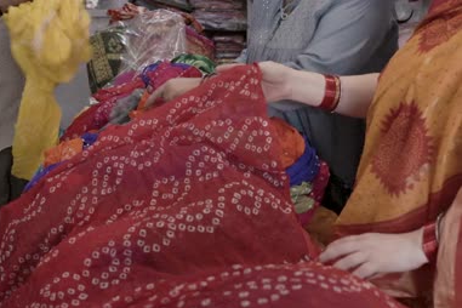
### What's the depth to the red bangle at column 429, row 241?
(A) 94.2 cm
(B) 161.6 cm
(B)

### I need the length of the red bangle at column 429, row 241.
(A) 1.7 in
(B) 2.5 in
(B)

